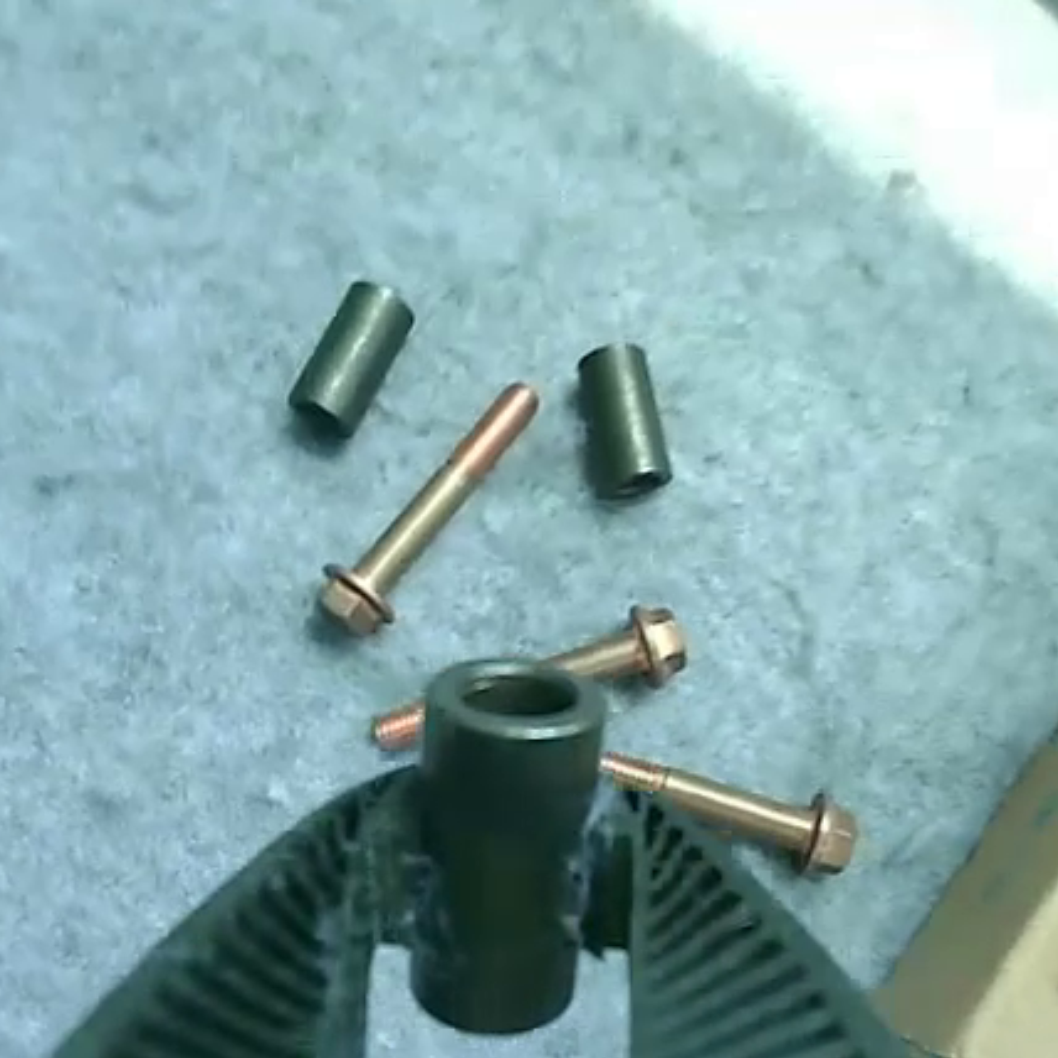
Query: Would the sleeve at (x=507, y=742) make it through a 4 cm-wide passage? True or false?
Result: true
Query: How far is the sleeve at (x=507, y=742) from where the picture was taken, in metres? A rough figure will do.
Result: Close to 0.11 m.
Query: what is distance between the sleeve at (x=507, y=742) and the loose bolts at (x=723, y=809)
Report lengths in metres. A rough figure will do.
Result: Around 0.16 m.
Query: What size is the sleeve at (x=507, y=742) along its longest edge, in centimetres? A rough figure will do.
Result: 4 cm.
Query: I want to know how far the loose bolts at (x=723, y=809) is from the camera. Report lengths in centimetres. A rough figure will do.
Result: Somewhere near 26 cm.
